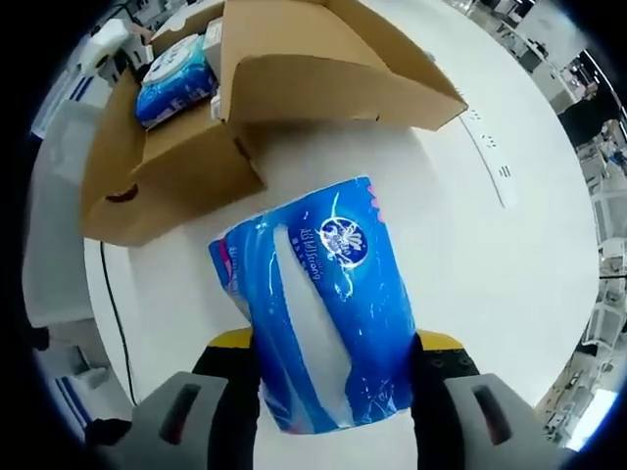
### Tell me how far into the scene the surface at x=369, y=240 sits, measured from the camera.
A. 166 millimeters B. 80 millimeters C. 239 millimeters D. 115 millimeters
B

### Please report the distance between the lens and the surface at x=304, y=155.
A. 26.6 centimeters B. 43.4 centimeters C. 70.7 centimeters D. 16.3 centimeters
D

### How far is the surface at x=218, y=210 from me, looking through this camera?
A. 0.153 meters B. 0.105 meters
A

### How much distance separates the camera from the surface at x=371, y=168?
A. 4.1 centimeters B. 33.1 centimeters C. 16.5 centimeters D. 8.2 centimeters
C

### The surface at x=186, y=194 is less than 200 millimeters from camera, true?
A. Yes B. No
A

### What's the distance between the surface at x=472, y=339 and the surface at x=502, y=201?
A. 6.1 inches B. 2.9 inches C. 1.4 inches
A

